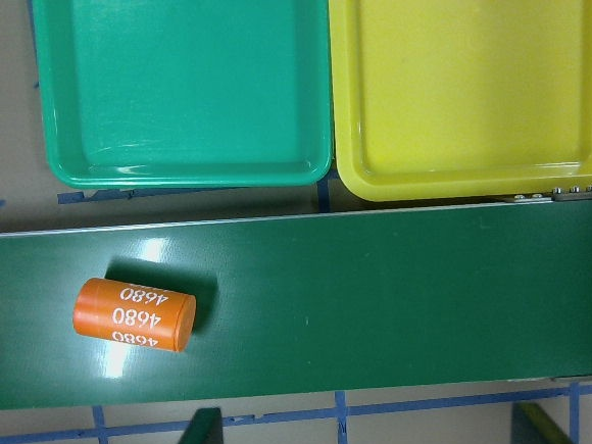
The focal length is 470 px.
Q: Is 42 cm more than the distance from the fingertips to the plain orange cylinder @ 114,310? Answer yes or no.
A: Yes
